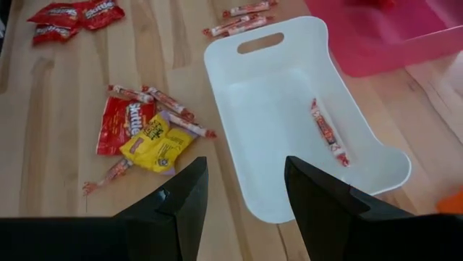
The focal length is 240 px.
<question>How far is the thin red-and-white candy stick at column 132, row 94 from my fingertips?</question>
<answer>~26.6 cm</answer>
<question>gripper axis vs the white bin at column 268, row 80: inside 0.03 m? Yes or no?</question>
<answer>no</answer>
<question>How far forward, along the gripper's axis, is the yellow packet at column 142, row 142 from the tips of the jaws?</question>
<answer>~15.7 cm</answer>
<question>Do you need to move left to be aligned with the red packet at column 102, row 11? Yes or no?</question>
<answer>yes</answer>
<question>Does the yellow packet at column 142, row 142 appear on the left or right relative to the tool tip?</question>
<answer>left</answer>
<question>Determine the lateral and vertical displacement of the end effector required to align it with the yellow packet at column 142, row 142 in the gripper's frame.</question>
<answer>11.5 cm to the left, 5.5 cm down</answer>
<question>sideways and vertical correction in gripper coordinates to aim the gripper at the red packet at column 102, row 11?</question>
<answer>23.4 cm to the left, 10.5 cm up</answer>
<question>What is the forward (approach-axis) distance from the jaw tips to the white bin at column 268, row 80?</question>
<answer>~22.8 cm</answer>
